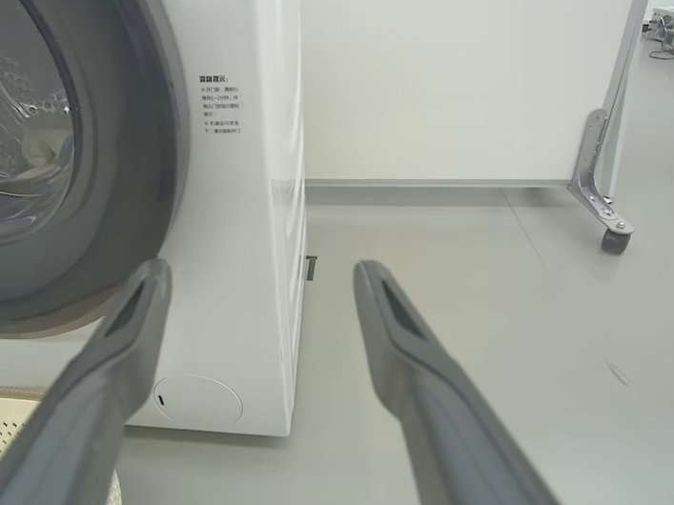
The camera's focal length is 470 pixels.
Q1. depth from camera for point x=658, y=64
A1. approximately 2441 millimetres

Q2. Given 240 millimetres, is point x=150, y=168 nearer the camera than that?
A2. no

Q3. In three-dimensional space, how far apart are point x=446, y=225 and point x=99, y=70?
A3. approximately 893 millimetres

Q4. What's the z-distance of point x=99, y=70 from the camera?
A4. approximately 304 millimetres

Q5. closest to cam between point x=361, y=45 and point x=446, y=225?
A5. point x=361, y=45

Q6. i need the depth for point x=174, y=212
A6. approximately 385 millimetres

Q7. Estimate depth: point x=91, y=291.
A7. approximately 389 millimetres

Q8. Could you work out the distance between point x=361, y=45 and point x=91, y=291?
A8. approximately 752 millimetres

